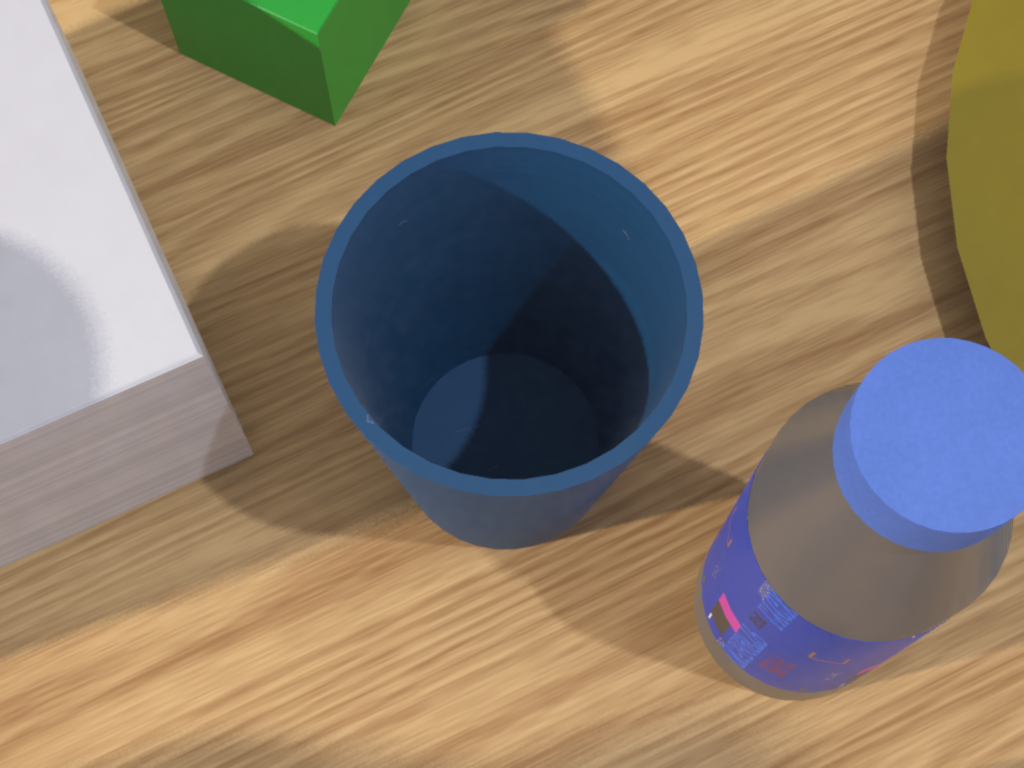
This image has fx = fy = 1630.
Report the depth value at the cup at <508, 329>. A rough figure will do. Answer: Estimated at 15 inches.
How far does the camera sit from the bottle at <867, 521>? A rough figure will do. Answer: That's 10 inches.
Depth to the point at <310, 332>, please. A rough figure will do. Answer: That's 15 inches.
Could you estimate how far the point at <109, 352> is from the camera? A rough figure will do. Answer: Approximately 12 inches.
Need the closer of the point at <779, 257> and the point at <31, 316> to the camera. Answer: The point at <31, 316> is nearer.
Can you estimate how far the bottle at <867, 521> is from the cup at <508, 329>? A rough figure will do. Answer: That's roughly 6 inches.
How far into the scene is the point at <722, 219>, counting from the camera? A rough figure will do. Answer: 16 inches from the camera.
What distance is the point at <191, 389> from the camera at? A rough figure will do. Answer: It's 13 inches away.
